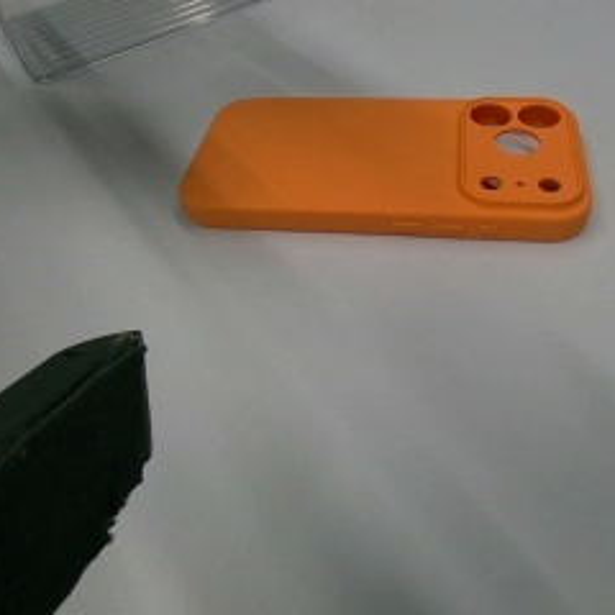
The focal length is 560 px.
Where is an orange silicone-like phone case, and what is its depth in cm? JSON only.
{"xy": [342, 165], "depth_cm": 21.2}
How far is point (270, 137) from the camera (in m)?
0.23
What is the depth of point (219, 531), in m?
0.14
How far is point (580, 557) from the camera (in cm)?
13.1
